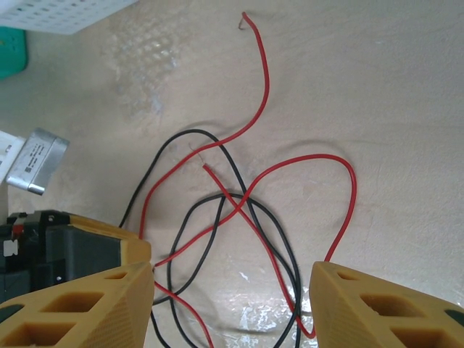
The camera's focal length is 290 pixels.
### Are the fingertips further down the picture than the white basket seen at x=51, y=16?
Yes.

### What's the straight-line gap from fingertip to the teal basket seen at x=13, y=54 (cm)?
About 39.7 centimeters.

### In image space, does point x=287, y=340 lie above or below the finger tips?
Below.

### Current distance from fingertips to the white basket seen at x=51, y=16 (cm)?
About 29.0 centimeters.

